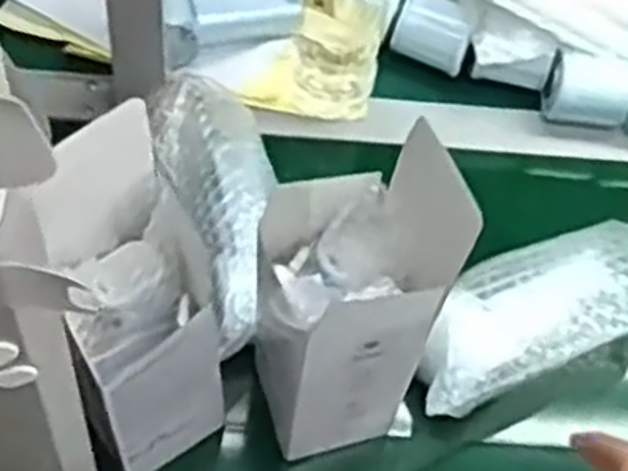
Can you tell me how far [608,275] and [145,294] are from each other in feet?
1.047

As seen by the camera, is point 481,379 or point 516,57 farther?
point 516,57

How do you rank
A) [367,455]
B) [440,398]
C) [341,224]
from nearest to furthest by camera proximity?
[341,224] → [440,398] → [367,455]

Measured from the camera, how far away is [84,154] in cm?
46.7

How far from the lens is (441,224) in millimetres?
488

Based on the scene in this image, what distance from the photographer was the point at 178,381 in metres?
0.557

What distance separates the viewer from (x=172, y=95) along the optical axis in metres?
0.706

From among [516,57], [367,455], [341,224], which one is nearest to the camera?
[341,224]

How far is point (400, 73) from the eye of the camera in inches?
31.93

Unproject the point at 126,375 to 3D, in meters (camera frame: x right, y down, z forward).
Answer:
(-0.094, 0.070, 0.503)

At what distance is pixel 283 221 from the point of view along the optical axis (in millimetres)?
538

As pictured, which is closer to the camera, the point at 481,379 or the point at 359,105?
the point at 481,379

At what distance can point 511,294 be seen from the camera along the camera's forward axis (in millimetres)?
657

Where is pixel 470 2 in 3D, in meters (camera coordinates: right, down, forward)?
(0.119, -0.178, 0.767)

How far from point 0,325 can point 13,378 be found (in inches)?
10.53

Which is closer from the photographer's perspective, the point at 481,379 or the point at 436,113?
the point at 481,379

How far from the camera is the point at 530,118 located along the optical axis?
2.654ft

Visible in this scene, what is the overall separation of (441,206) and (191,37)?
0.344m

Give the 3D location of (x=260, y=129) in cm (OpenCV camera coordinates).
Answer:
(-4.1, -8.1, 76.1)

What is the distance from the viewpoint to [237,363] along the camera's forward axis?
68.9 centimetres

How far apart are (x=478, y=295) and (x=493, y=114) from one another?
0.215m

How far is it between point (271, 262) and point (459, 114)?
32.2 cm

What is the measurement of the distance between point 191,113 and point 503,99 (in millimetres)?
263
